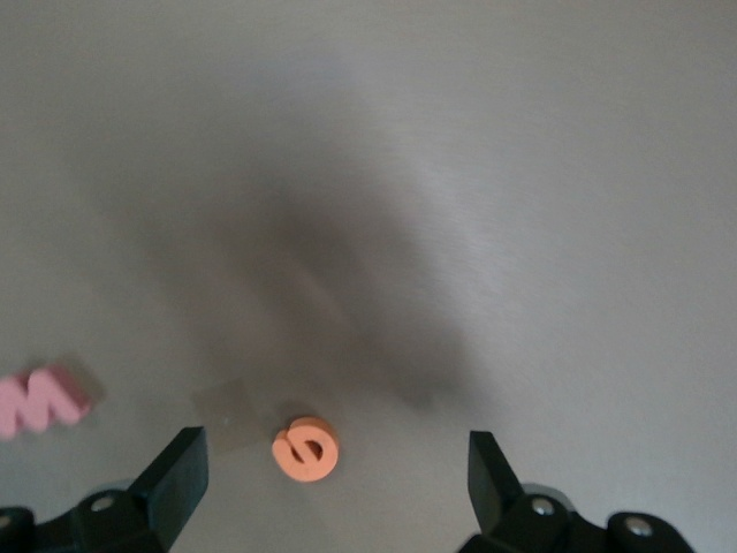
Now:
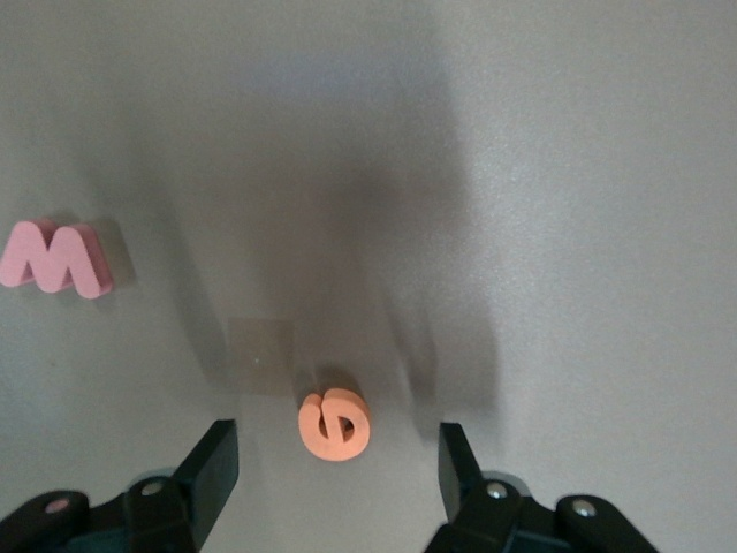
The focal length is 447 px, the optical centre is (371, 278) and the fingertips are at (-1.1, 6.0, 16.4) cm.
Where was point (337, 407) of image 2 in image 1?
[301, 434]
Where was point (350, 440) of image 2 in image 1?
[322, 458]
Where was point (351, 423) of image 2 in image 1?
[317, 443]
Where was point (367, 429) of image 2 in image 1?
[333, 443]
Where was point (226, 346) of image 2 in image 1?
[195, 418]
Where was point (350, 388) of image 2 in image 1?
[308, 415]
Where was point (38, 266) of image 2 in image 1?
[26, 410]
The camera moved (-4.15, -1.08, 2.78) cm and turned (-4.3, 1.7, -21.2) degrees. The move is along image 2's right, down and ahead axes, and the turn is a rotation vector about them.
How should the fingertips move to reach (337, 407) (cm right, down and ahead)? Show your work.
Same point in image 1: (301, 434)
Lens distortion: small
With the camera's turn undone = (301, 434) rotated by (4.3, -1.7, 21.2) degrees = (244, 361)
Parallax in x = 244 - 337 = -93 px
Pixels from centre = 244 - 371 = -127 px
Depth = (focal length × move right - pixels from centre × move ahead) / parallax = (447 × (-4.15) - (-127) × 2.78) / (-93) = (-1855.05 - (-353.06)) / (-93) = -1501.99 / (-93) = 16.2 cm
Right of the camera = (x - centre x) × depth / focal length = (337 - 371) × 16.2 / 447 = -1.2 cm
Down from the camera = (y - centre y) × depth / focal length = (407 - 278) × 16.2 / 447 = 4.7 cm
Offset = (right, down, depth) - fingertips = (-1.2, 4.7, 16.2) - (-1.1, 6.0, 16.4) = (-0.1, -1.3, -0.2) cm
Between the fingers? maybe
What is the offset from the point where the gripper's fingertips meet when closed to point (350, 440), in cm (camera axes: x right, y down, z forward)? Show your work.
Same point in image 1: (322, 458)
Lens distortion: small
With the camera's turn undone = (322, 458) rotated by (4.3, -1.7, 21.2) degrees = (256, 390)
Parallax in x = 256 - 350 = -94 px
Pixels from centre = 256 - 371 = -115 px
Depth = (focal length × move right - pixels from centre × move ahead) / parallax = (447 × (-4.15) - (-115) × 2.78) / (-94) = (-1855.05 - (-319.7)) / (-94) = -1535.35 / (-94) = 16.3 cm
Right of the camera = (x - centre x) × depth / focal length = (350 - 371) × 16.3 / 447 = -0.8 cm
Down from the camera = (y - centre y) × depth / focal length = (440 - 278) × 16.3 / 447 = 5.9 cm
Offset = (right, down, depth) - fingertips = (-0.8, 5.9, 16.3) - (-1.1, 6.0, 16.4) = (0.3, -0.1, -0.1) cm
Between the fingers? yes
